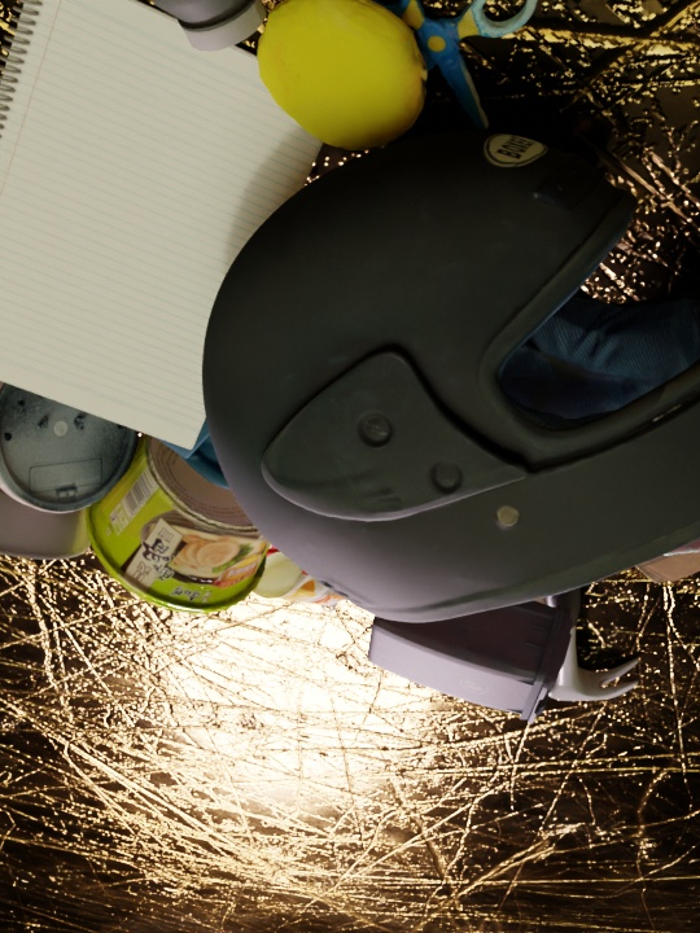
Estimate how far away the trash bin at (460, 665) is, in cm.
101.6
